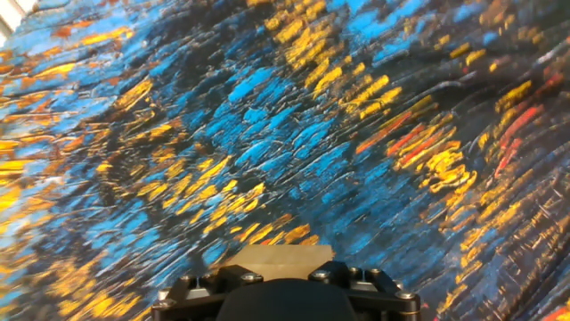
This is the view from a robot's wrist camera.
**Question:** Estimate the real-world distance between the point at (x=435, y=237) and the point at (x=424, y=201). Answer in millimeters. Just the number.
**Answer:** 27

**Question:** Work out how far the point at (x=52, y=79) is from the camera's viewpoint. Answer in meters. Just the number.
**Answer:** 0.307

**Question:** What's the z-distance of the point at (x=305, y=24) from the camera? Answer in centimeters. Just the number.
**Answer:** 27.9

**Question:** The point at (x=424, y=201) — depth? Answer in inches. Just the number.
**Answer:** 11.1

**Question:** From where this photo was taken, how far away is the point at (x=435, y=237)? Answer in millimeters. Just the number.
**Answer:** 283

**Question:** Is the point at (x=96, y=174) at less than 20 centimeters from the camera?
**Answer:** no

